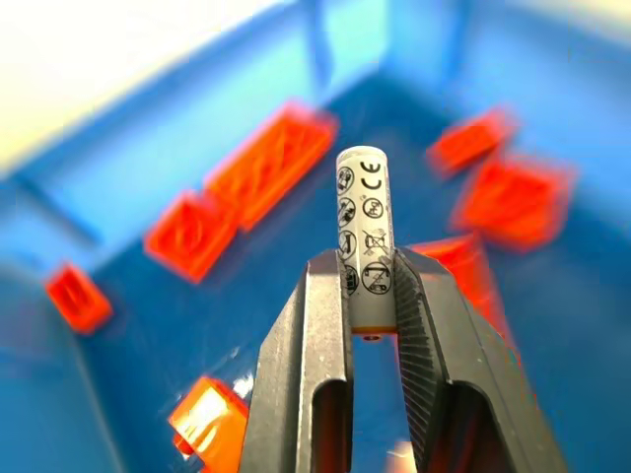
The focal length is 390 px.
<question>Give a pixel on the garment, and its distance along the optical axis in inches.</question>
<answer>not in frame</answer>
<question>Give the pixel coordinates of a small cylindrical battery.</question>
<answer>365,232</answer>
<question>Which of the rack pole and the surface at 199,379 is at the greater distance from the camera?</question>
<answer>not visible</answer>
